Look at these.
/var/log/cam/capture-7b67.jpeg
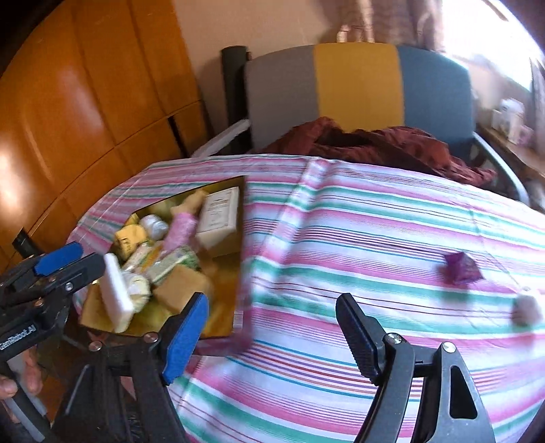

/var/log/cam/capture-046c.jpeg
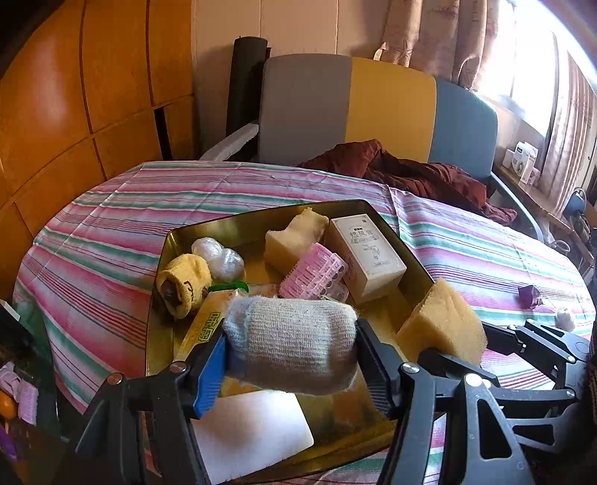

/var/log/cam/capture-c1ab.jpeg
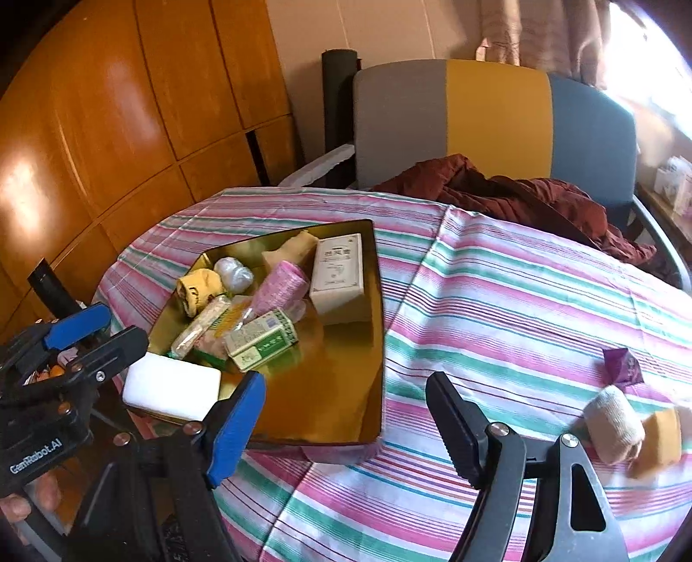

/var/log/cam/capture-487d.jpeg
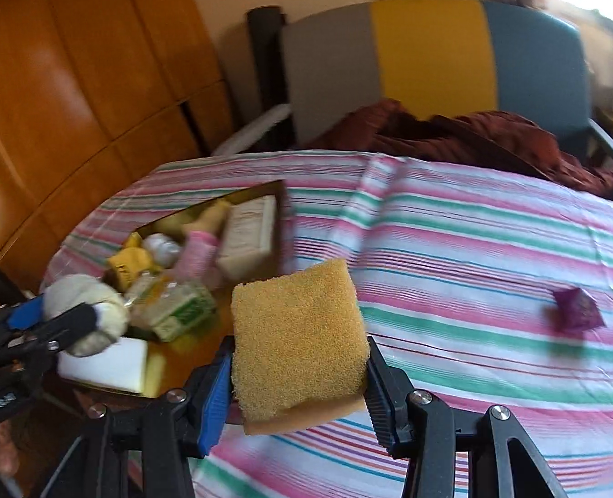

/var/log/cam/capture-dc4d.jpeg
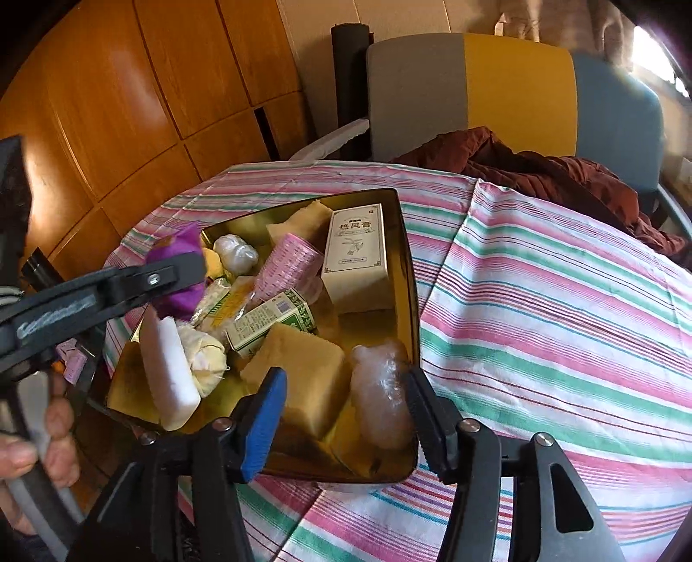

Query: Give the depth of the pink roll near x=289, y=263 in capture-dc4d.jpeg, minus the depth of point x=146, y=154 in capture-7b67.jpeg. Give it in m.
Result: -0.725
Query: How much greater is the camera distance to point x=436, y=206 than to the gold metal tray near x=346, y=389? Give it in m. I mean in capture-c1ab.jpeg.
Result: 0.205
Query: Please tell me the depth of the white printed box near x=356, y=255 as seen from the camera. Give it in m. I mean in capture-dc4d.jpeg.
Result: 0.212
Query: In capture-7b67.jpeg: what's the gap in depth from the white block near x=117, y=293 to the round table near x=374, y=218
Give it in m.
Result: 0.096
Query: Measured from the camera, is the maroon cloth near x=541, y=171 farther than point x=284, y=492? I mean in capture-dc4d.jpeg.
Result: Yes.
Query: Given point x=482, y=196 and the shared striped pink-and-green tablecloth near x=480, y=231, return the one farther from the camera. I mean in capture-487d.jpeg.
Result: point x=482, y=196
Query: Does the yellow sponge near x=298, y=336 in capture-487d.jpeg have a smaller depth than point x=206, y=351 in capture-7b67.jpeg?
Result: Yes.
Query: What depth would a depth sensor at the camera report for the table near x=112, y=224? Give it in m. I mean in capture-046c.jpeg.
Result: 0.366
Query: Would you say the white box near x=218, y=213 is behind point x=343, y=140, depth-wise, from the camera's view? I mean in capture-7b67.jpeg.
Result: No.
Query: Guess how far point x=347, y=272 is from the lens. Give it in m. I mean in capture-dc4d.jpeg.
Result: 0.204
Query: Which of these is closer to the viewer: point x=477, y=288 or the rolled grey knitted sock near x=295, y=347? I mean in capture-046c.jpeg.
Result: rolled grey knitted sock near x=295, y=347
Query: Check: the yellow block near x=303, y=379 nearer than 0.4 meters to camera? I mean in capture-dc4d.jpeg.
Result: Yes.
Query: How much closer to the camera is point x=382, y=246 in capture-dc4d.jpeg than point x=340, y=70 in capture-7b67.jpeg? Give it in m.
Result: 0.436
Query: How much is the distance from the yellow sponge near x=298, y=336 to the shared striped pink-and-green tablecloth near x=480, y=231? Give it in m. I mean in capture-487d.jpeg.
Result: 0.278
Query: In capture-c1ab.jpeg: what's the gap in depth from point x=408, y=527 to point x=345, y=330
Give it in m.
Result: 0.146
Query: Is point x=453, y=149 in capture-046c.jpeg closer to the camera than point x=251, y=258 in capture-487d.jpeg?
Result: No.
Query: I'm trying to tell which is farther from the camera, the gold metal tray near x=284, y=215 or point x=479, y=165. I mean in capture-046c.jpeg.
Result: point x=479, y=165
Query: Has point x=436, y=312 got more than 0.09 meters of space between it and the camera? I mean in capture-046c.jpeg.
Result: Yes.
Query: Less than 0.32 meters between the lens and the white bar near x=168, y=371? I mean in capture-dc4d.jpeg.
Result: Yes.
